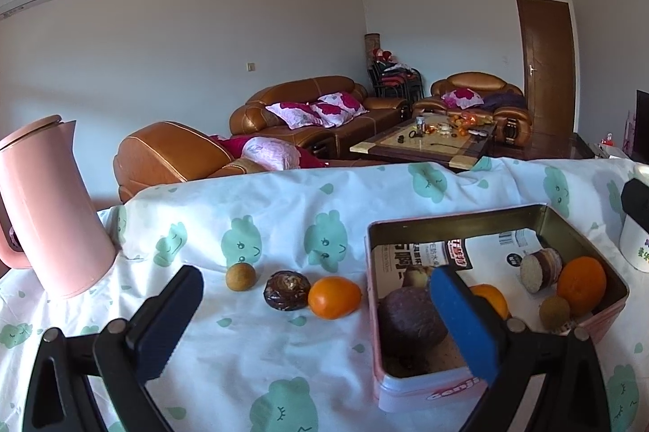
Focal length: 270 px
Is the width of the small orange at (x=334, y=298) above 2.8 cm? Yep.
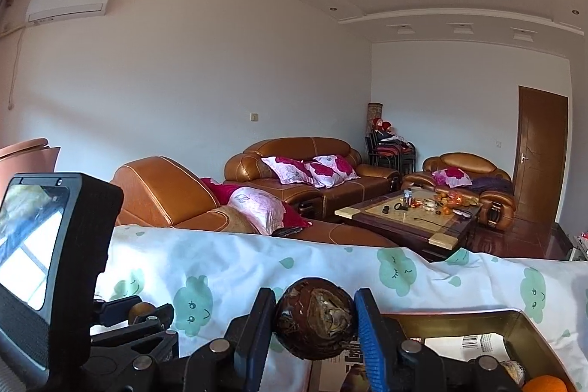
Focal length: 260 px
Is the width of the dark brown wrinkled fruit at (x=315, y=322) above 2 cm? Yep.
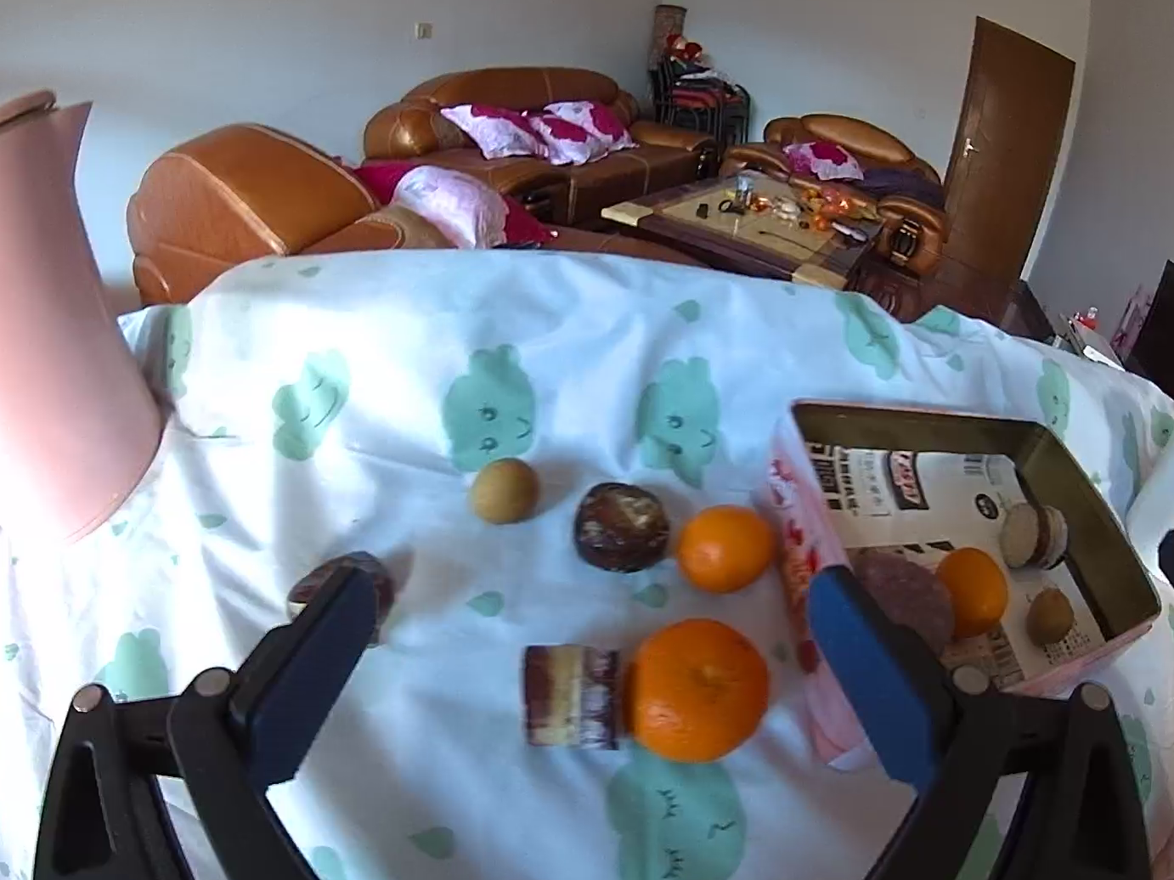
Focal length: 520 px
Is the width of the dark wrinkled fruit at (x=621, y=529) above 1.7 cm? Yep.
